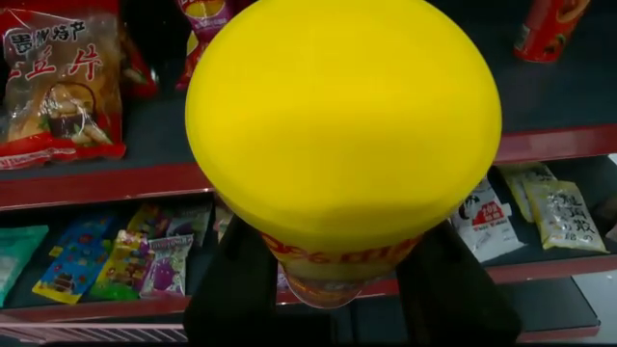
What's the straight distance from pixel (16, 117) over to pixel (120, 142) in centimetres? around 14 centimetres
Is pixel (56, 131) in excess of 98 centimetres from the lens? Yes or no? no
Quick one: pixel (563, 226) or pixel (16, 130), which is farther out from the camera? pixel (563, 226)
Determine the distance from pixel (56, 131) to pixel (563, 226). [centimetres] around 99 centimetres
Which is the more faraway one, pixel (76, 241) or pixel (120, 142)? pixel (76, 241)
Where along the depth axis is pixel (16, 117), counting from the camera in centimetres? around 41 centimetres
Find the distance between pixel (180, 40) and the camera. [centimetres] around 55 centimetres
